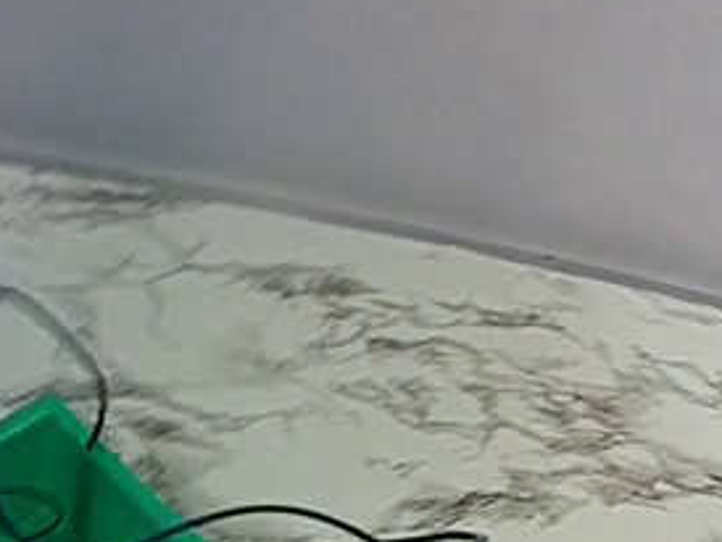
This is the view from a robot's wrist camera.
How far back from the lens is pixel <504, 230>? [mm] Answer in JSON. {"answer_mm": 705}
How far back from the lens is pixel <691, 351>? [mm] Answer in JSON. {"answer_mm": 666}
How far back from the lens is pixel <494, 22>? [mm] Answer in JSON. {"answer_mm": 586}
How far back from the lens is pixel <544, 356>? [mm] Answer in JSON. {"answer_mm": 609}
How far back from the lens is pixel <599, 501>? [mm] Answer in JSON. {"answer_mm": 521}
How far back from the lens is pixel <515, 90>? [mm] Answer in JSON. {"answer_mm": 622}
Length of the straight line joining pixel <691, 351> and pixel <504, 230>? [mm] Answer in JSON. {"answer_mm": 178}
